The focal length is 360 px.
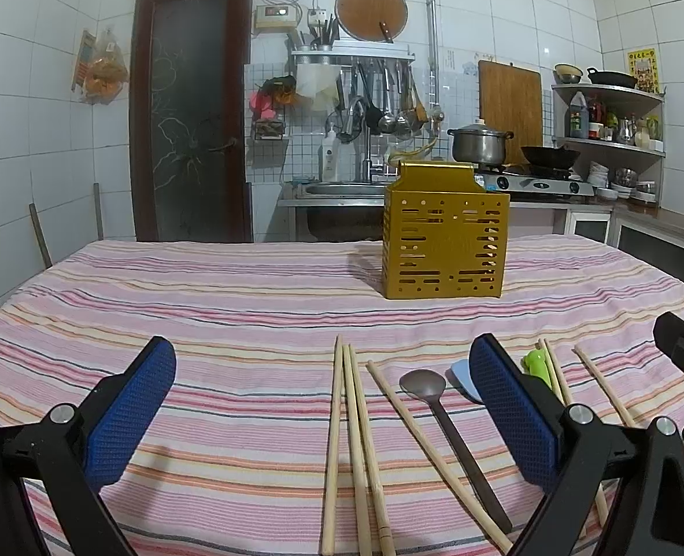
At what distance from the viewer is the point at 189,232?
1744 mm

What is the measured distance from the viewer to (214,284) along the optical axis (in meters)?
0.445

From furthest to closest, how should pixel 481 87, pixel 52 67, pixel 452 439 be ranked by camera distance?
pixel 481 87
pixel 52 67
pixel 452 439

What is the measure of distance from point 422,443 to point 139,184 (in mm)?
1872

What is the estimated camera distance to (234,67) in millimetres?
1455

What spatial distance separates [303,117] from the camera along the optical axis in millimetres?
1569

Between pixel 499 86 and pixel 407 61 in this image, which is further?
pixel 499 86

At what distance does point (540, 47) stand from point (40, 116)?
8.689ft

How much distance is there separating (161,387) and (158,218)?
1869 millimetres

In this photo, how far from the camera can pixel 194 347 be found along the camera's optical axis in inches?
12.11

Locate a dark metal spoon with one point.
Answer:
[442, 427]

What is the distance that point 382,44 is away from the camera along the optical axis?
146.5cm

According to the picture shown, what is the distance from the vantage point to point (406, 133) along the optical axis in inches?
63.23

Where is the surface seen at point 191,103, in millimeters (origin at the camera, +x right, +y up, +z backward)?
(-746, 852, -1505)

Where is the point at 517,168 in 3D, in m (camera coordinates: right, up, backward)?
(0.943, 0.556, -1.678)

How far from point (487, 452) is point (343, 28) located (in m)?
1.799

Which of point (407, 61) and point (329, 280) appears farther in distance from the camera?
point (407, 61)

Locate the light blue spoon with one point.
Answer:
[464, 376]

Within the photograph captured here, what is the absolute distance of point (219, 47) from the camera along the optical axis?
55.71 inches
